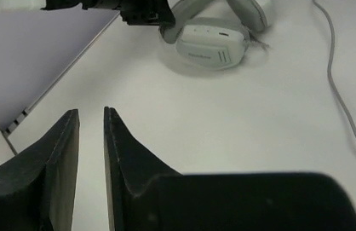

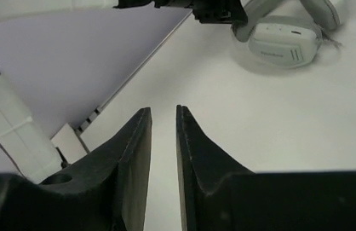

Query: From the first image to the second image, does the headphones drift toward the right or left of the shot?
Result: right
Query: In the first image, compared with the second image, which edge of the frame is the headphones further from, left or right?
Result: right
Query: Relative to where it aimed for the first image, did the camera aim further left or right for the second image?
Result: left
